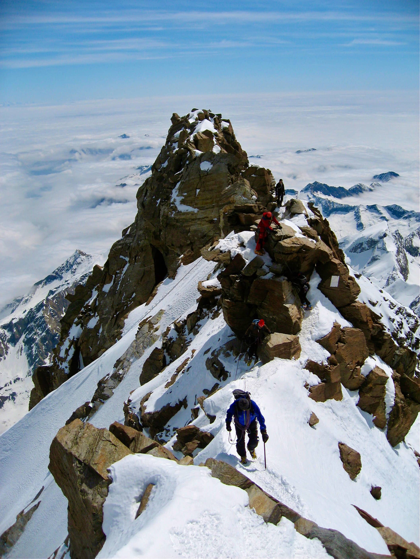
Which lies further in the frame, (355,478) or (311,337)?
(311,337)

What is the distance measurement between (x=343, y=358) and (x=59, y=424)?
87.7 ft

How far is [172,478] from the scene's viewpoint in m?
8.17

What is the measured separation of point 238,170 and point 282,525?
115 ft

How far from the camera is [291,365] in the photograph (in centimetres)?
1484

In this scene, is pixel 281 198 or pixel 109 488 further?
pixel 281 198

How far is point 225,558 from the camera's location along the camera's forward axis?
6324mm

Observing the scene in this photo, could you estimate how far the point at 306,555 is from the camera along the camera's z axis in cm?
688

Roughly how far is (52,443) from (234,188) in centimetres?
2815

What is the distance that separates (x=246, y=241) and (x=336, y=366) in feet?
26.3

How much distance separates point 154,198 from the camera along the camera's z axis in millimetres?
42906

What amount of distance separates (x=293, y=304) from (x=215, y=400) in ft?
21.1

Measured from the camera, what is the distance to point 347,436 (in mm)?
14836

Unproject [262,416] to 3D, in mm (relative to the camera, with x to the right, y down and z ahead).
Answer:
(1531, 4009, 9664)

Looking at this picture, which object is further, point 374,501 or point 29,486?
point 29,486

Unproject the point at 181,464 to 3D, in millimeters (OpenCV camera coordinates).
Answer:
(-874, 5637, 10102)

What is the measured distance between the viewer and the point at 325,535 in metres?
7.34

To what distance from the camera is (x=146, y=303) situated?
3819 centimetres

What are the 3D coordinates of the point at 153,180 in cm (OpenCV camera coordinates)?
(-755, -1319, 4416)

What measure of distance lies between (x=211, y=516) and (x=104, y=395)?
905 inches

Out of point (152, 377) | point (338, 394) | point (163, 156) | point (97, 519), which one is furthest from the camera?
point (163, 156)

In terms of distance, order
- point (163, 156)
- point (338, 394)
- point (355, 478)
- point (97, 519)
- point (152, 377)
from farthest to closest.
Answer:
1. point (163, 156)
2. point (152, 377)
3. point (338, 394)
4. point (355, 478)
5. point (97, 519)

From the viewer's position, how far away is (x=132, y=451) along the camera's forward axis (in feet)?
36.4
